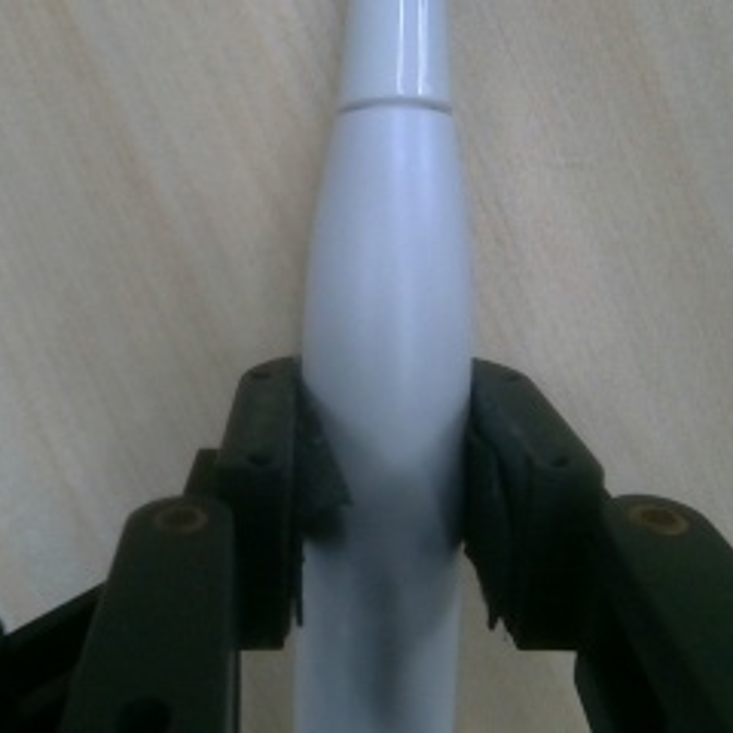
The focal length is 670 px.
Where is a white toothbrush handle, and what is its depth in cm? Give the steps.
Position in the image: (389, 380)
Edge pixels: (303, 365), (468, 368)
Size in pixels = √((468 − 303)² + (368 − 365)²) = 165 px
Real size ≈ 2.2 cm
Distance = focal length × real size / size in pixels = 670 × 2.2 / 165 = 8.9 cm
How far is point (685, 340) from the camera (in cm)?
11.8
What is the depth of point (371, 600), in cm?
8.5
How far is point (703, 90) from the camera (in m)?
0.111
